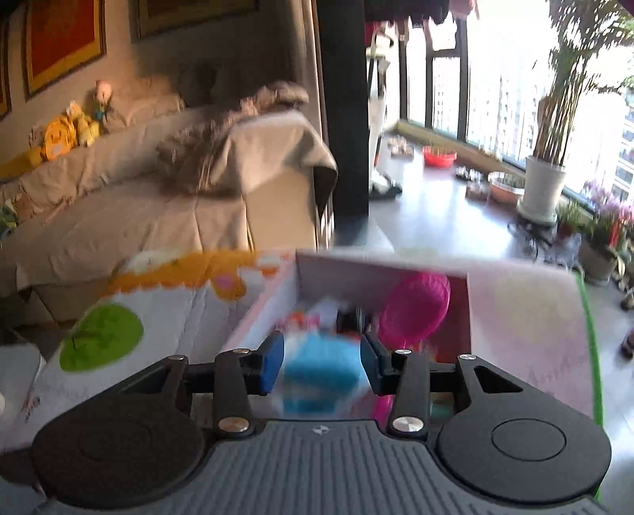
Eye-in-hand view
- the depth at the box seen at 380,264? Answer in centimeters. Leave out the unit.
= 31
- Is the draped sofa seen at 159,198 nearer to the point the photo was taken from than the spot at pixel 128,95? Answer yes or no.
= yes
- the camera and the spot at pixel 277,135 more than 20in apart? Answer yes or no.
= yes
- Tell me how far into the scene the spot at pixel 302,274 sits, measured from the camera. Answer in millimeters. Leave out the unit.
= 344
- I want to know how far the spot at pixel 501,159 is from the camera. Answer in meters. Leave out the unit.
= 2.04
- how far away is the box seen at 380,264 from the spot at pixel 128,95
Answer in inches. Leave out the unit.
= 64
